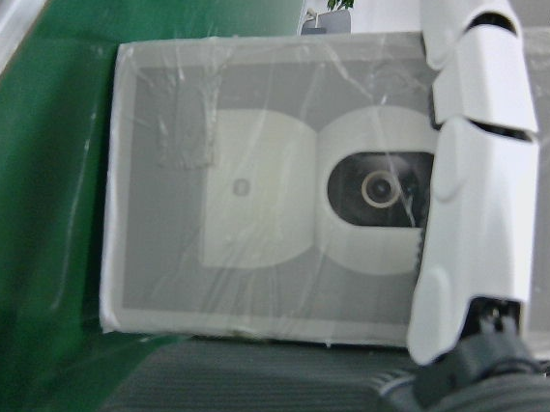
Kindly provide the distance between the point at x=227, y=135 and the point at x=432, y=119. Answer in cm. 8.3
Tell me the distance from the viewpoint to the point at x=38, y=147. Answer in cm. 17.1
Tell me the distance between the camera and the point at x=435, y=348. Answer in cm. 11.3
